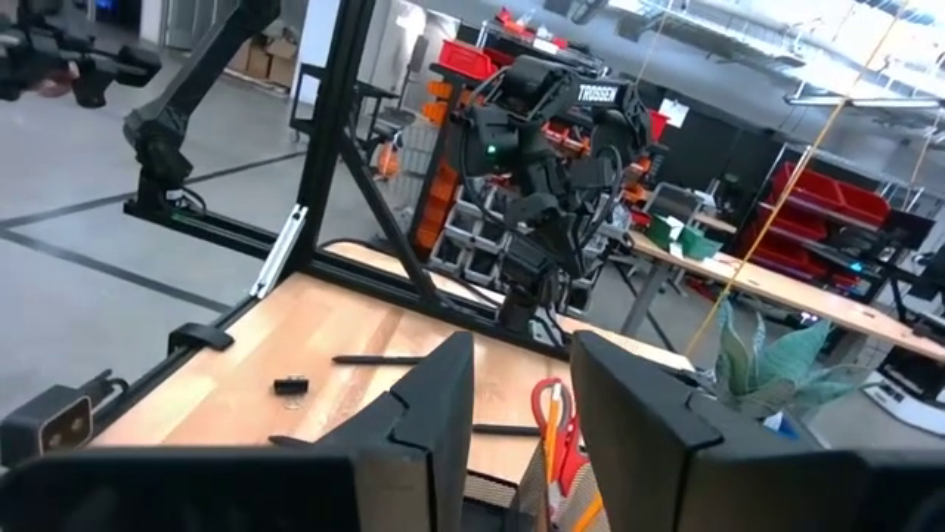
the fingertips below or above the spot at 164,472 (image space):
above
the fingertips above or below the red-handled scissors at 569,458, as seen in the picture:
above
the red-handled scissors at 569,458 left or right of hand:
right
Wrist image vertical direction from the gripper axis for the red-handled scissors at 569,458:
down
